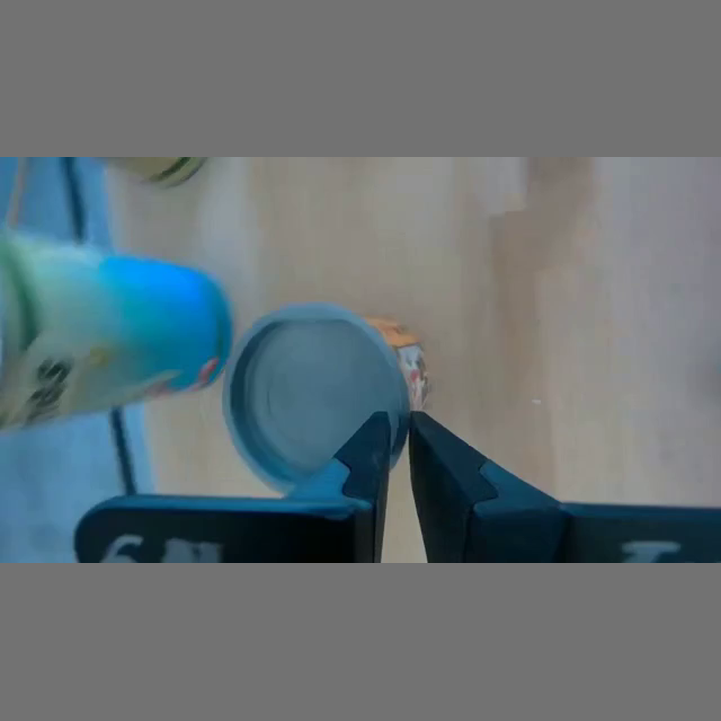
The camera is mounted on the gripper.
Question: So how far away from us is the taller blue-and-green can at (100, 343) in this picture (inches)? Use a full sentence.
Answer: The z-distance from the camera to the taller blue-and-green can at (100, 343) is 4.8 inches.

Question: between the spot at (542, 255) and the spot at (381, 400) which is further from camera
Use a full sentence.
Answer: Between the spot at (542, 255) and the spot at (381, 400), the object deeper in the scene is the spot at (542, 255).

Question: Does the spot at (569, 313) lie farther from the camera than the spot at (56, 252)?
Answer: Yes.

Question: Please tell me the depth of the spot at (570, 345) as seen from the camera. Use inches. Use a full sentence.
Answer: The spot at (570, 345) has a depth from the camera of 10.9 inches.

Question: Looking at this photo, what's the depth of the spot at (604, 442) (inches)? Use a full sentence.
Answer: The spot at (604, 442) has a depth from the camera of 10.9 inches.

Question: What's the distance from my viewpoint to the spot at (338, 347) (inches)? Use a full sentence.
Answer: In this image, the depth of the spot at (338, 347) is roughly 4.9 inches.

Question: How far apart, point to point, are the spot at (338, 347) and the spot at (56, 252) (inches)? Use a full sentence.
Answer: Taking depth into account, the spot at (338, 347) and the spot at (56, 252) are 3.9 inches apart.

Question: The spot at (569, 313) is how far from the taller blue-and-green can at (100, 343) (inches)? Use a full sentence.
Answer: Going straight from the taller blue-and-green can at (100, 343) to the spot at (569, 313) covers 11.5 inches.

